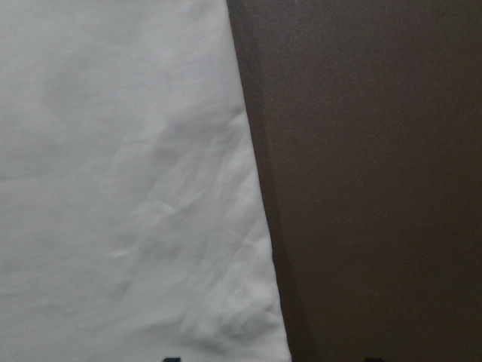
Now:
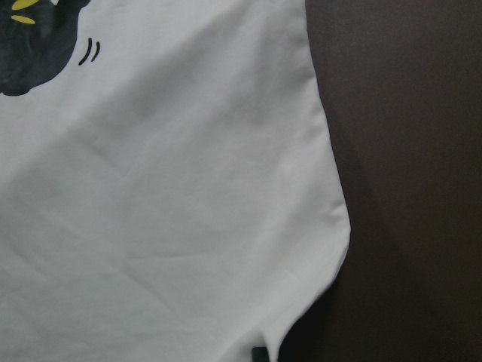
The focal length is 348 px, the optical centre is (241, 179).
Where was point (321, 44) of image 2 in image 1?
out of view
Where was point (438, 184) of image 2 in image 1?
[367, 89]
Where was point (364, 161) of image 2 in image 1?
[274, 54]
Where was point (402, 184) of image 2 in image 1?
[322, 88]
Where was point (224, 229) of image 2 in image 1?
[69, 143]
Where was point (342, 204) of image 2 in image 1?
[241, 111]
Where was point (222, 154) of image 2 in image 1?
[72, 34]
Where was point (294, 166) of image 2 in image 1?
[177, 55]
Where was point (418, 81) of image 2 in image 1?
out of view
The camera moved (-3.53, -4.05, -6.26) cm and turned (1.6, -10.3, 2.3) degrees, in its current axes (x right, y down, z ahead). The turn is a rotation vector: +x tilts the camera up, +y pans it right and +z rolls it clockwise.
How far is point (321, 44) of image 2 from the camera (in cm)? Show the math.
Same point in image 1: out of view, so can't triangulate
Estimated depth ≈ 22.4 cm
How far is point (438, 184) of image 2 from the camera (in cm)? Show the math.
Same point in image 1: (367, 89)
Lens distortion: small
Without the rotation = (367, 89) rotated by (-1.6, 10.3, -2.3) degrees = (438, 85)
Parallax in y = 85 - 184 = -99 px
Pixels from centre = 85 - 179 = -94 px
Depth = (focal length × move down - pixels from centre × move ahead) / parallax = (348 × (-4.05) - (-94) × (-6.26)) / (-99) = (-1409.4 - 588.44) / (-99) = -1997.84 / (-99) = 20.2 cm
